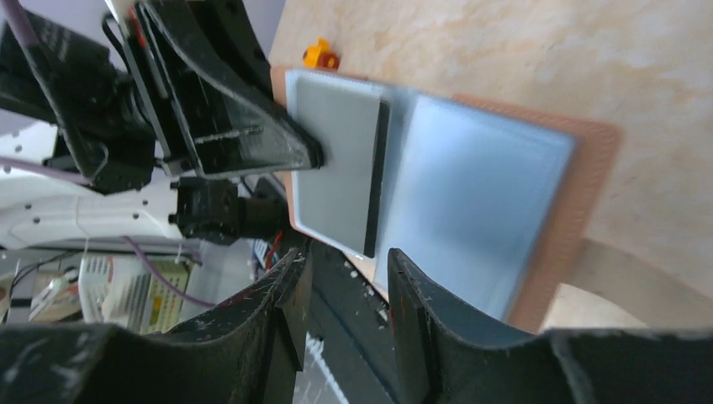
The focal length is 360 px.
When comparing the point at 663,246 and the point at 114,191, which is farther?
the point at 114,191

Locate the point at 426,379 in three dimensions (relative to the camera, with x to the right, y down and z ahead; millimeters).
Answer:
(13, 33, 69)

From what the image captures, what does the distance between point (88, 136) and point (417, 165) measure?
0.835 feet

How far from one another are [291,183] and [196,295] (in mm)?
734

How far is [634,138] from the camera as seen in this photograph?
0.225 meters

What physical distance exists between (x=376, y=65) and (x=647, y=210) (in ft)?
1.030

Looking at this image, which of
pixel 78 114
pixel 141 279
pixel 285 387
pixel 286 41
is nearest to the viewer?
pixel 285 387

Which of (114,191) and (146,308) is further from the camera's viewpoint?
(146,308)

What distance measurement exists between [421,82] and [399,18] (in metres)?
0.096

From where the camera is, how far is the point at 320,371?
0.434m

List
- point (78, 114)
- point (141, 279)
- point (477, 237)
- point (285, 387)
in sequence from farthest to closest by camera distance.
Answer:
1. point (141, 279)
2. point (78, 114)
3. point (477, 237)
4. point (285, 387)

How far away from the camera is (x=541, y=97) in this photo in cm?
27.4

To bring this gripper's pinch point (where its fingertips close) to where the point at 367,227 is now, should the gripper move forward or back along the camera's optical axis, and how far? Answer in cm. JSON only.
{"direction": "forward", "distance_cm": 4.2}

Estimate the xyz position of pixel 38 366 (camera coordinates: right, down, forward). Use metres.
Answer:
(-0.028, 0.014, 0.031)

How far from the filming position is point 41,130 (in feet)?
1.043

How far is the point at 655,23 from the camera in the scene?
22.4 cm

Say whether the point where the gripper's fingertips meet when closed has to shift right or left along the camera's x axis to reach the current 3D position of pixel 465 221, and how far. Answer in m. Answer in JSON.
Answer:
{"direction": "right", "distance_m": 0.049}

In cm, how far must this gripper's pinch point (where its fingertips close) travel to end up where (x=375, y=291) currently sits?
25.1

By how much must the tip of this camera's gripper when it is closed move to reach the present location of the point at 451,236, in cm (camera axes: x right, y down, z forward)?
(4.5, -0.7, 1.0)

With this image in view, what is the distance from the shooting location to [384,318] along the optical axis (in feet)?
1.222

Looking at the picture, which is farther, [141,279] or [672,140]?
[141,279]

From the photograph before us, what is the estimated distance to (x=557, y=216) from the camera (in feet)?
0.415

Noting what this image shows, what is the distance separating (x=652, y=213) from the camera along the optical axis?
0.702ft

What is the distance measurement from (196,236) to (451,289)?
39.4 cm

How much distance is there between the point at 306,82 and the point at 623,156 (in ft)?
0.667

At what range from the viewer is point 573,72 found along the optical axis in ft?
0.848

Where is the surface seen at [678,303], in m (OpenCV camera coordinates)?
(0.179, 0.055, 0.201)
